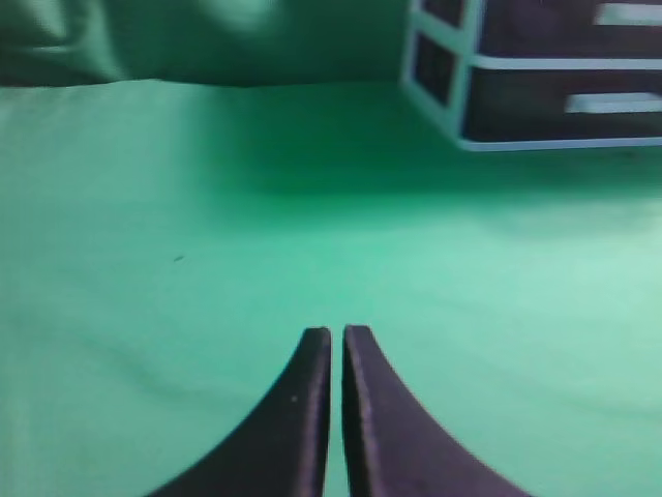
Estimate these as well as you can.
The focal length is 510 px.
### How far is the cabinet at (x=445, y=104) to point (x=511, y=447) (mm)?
421mm

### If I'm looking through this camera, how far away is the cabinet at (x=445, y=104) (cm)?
59.6cm

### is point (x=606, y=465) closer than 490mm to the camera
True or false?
true

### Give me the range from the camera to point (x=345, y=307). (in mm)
347mm

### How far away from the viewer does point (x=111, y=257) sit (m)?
0.375m

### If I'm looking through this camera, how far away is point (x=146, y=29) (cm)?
64.0cm

